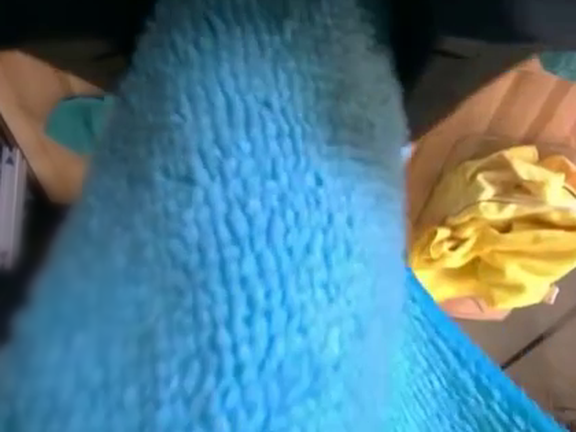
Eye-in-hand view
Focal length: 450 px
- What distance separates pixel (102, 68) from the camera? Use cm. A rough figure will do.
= 7
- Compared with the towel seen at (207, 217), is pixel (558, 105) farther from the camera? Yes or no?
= yes
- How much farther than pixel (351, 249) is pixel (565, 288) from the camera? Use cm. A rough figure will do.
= 222
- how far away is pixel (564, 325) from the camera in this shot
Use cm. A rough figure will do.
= 262
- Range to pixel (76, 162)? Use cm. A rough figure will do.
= 61
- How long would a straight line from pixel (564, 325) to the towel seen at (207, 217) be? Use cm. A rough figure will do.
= 319
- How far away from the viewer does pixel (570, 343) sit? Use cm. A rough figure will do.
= 281
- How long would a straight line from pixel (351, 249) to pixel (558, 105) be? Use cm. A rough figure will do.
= 47
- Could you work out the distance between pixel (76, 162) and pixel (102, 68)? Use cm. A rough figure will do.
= 59
